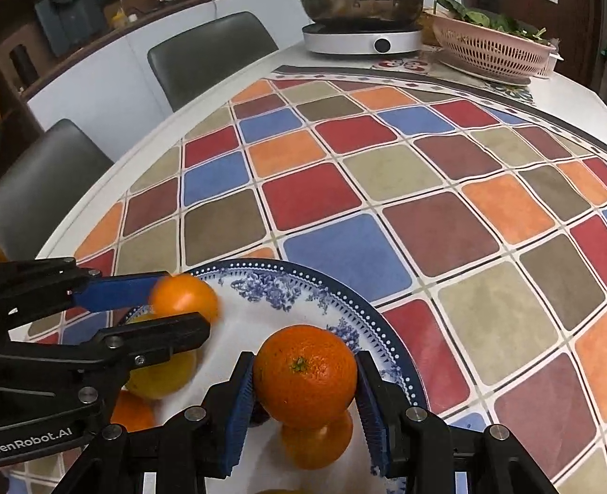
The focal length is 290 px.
### Please give distance of the spot at pixel <492, 211> from the spot at pixel <489, 76>. In inches, please. Digits only.
13.8

### what is the distance from camera to the spot at pixel <127, 241> minus the distance to the spot at pixel <270, 296>
In inches, please. Digits only.
3.1

### How much distance lies between the spot at pixel <270, 296> and the spot at pixel <121, 174>, point to point? In inches, please. Digits only.
12.9

### how far the spot at pixel <127, 241> from the spot at pixel <315, 276>
In inches, please. Digits only.
7.8

### Report the depth difference of the spot at pixel <489, 76> with respect to the spot at pixel <232, 427>. In inches, please. Digits only.
11.2

### How far is the spot at pixel <492, 211> from me, looking through this camera? In inches, please. Digits only.
7.6

